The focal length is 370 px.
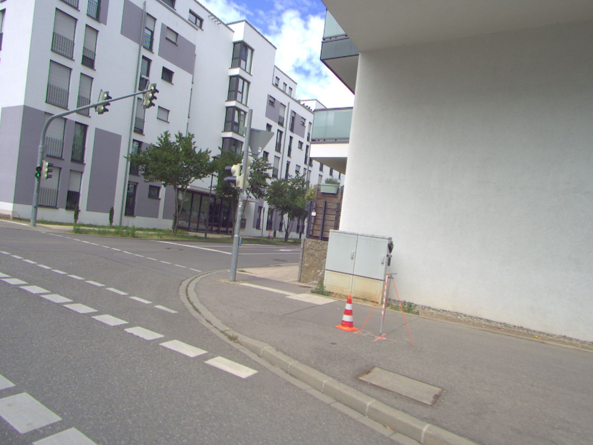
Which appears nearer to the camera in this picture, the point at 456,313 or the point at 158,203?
the point at 456,313

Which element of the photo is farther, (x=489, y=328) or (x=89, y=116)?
(x=89, y=116)

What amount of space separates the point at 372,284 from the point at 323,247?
2.06m

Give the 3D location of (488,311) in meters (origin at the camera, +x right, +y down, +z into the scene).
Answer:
(4.28, 1.91, 8.10)

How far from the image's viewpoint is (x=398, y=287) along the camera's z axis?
9.11 meters

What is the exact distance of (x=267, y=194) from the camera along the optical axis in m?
34.3

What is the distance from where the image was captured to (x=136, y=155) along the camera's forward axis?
21840 mm

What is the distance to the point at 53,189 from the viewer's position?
71.6 ft

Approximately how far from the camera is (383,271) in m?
8.44

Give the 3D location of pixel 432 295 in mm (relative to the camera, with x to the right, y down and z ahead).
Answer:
(3263, 1690, 8695)

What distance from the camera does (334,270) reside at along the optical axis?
904 centimetres

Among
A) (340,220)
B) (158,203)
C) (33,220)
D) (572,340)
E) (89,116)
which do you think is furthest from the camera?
(158,203)

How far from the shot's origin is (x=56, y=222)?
20703 millimetres

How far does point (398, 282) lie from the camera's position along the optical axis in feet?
29.9

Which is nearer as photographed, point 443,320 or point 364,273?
point 443,320

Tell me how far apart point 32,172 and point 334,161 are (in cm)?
1851

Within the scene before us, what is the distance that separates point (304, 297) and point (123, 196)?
845 inches

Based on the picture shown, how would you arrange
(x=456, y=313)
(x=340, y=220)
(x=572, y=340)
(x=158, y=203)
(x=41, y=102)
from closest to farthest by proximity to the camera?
(x=572, y=340) → (x=456, y=313) → (x=340, y=220) → (x=41, y=102) → (x=158, y=203)

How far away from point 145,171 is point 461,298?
19803 millimetres

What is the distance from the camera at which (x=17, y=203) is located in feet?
66.1

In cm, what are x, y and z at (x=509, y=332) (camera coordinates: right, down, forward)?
(420, 209, 714)

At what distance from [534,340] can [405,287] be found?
3.11 metres

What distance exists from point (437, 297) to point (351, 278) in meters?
2.06
